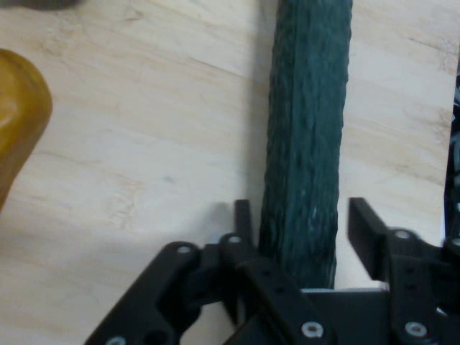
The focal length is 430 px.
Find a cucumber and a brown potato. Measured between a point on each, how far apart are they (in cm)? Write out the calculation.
Cucumber: pixel (310, 108), depth ≈ 18.2 cm
Brown potato: pixel (18, 122), depth ≈ 15.8 cm
Difference across the image ≈ 11.0 cm
Depth difference = 18.2 − 15.8 = 2.4 cm
Total distance = √(difference across the image² + depth difference²) = √(11.0² + 2.4²) = 11.3 cm
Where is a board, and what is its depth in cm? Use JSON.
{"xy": [144, 144], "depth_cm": 20.7}
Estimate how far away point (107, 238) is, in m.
0.190
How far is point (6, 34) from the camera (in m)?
0.206
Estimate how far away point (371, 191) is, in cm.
22.9
